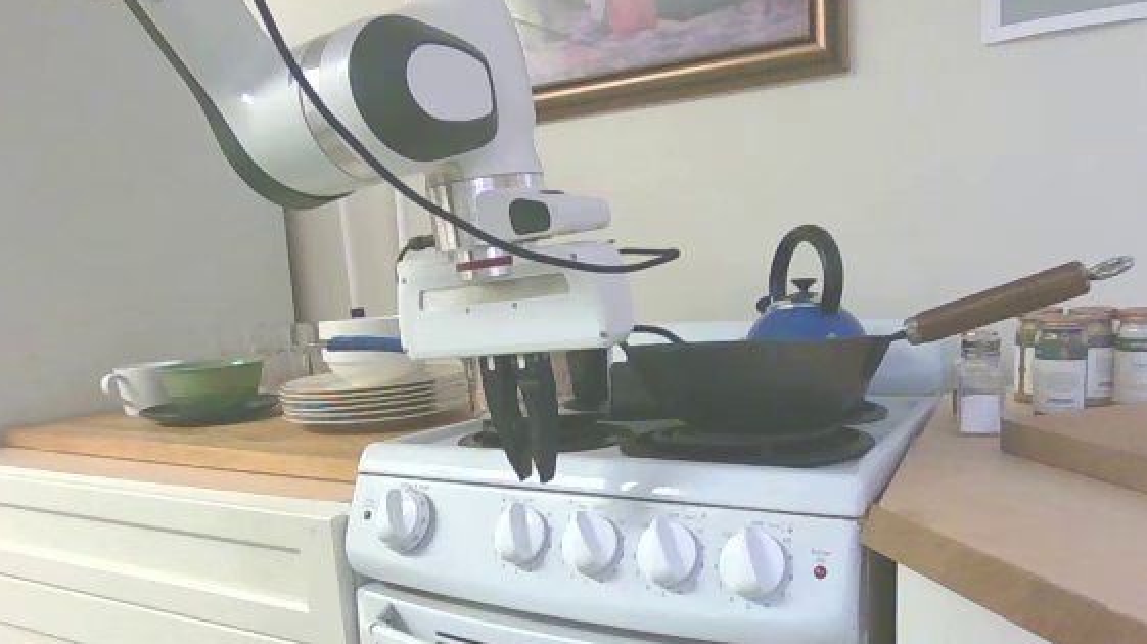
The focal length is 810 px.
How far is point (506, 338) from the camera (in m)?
0.589
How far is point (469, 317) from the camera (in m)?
0.604
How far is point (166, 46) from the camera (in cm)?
49.4
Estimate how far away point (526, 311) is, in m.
0.575
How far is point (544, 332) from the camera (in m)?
0.570
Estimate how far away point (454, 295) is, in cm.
61.0
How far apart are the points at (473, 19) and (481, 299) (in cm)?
18.9
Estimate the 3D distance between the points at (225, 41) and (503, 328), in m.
0.251
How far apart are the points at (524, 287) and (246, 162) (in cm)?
19.7
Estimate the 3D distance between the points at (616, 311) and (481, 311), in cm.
11.1
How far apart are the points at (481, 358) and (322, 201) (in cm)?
15.7
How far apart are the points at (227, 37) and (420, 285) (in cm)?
20.5
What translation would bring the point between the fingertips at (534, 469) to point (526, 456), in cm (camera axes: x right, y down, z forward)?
-0.6, -0.9, 0.0
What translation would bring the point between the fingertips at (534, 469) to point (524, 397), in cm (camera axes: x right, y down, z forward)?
-0.5, -5.6, -2.4
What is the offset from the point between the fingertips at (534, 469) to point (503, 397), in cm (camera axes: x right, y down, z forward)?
-2.2, -5.5, -1.4
